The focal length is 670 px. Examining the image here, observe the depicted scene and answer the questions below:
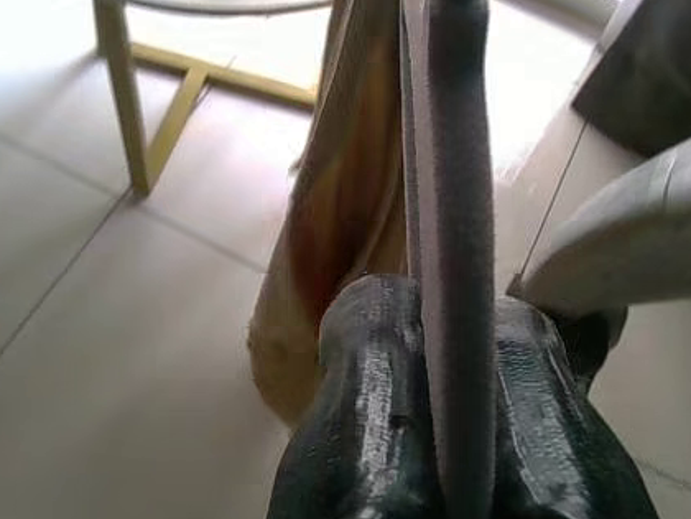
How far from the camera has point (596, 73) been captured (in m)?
1.055

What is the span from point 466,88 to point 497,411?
1.24 inches

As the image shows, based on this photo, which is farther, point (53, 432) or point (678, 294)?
point (53, 432)

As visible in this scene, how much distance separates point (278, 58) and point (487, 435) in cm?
109.2

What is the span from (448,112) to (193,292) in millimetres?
866

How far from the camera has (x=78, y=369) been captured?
864mm

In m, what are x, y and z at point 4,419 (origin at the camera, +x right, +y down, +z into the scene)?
(-0.433, 0.202, 0.845)

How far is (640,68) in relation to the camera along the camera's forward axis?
3.275 feet

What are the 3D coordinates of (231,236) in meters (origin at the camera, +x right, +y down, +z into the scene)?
(-0.160, -0.033, 0.926)

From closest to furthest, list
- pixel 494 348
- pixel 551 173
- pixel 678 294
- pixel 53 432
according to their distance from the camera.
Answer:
pixel 494 348, pixel 678 294, pixel 53 432, pixel 551 173

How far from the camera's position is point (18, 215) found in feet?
3.032

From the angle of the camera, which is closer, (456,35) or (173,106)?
(456,35)

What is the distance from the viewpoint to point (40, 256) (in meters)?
0.906

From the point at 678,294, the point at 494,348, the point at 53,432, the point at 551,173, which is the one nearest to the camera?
the point at 494,348

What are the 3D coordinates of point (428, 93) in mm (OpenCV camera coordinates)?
(8, -16, 62)

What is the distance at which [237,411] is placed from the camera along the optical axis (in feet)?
2.810

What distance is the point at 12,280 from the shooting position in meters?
0.895

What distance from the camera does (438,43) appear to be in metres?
0.062

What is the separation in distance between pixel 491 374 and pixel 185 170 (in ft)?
3.083

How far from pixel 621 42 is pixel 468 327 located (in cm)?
107.3

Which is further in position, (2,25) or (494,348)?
(2,25)

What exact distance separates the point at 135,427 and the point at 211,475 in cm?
11.5

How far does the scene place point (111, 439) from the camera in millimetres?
845
